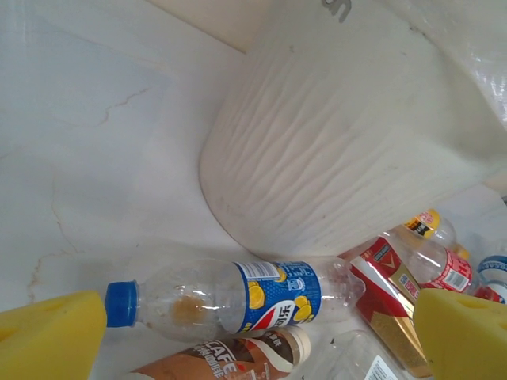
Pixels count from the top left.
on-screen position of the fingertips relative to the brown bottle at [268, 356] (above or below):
Above.
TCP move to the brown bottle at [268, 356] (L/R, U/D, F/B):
Right: 1 cm, down: 15 cm, forward: 9 cm.
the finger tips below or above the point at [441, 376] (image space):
Above.
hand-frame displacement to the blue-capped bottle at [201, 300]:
Left: 4 cm, down: 10 cm, forward: 10 cm.
